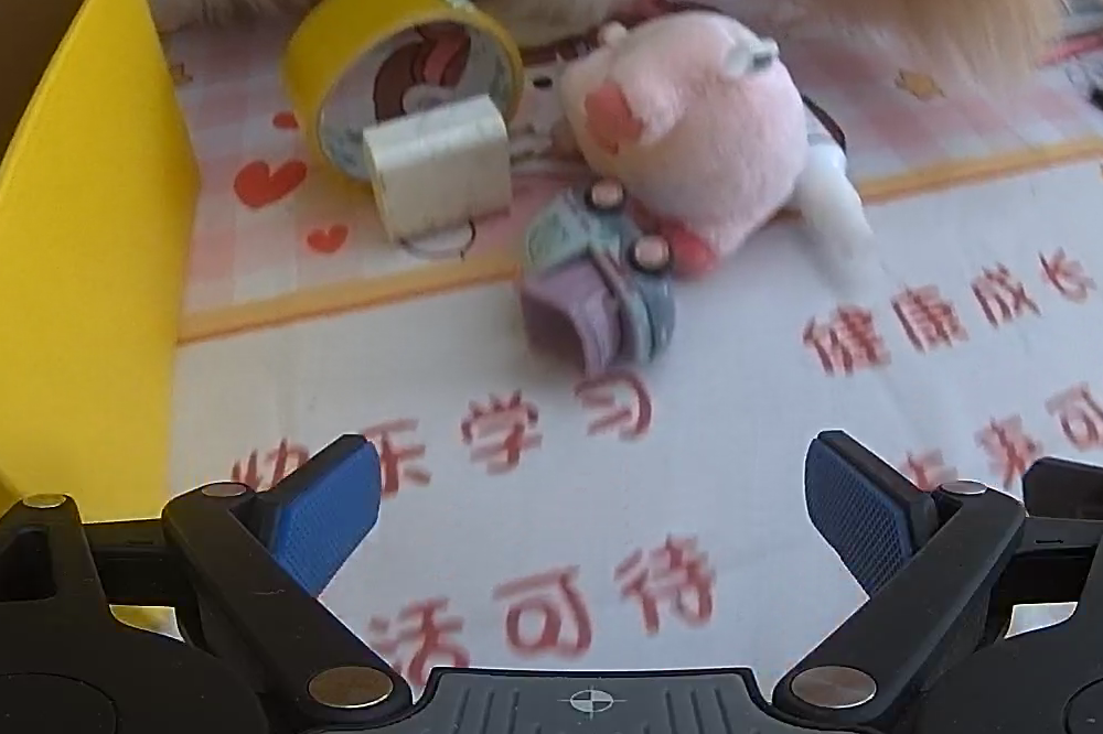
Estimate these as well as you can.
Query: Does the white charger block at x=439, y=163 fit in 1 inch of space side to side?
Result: Nope.
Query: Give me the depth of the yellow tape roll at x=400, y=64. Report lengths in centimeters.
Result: 32.8
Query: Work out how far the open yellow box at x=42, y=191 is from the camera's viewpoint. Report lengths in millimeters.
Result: 180
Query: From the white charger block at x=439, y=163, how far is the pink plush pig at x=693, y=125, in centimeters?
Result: 9.4
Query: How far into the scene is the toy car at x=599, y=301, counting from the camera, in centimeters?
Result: 24.7
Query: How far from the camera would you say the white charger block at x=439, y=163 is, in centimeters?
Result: 29.1
